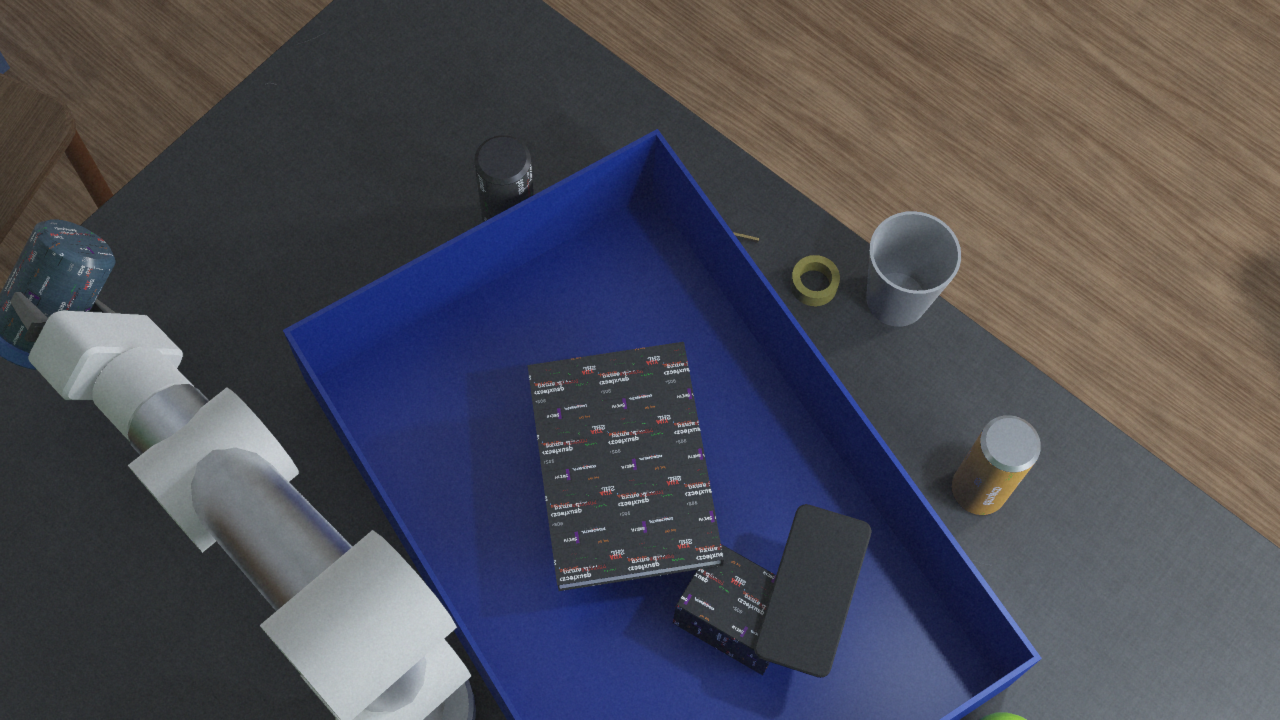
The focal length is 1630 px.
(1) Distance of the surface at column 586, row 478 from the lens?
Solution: around 1.46 meters
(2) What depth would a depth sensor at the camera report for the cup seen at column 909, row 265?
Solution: around 1.62 meters
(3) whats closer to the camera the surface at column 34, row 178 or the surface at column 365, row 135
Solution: the surface at column 365, row 135
